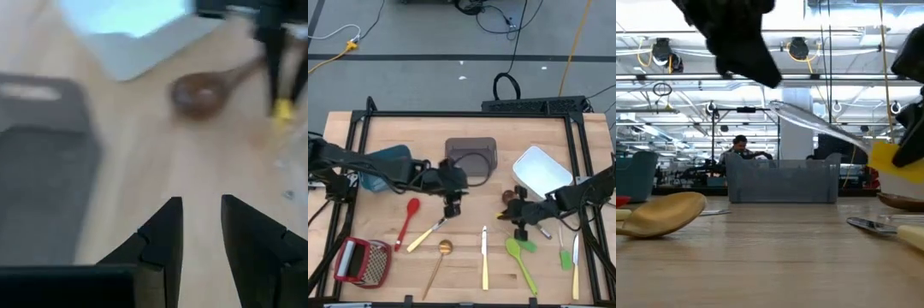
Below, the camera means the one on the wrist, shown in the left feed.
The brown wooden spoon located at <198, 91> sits 0.215 m from the gripper's fingertips.
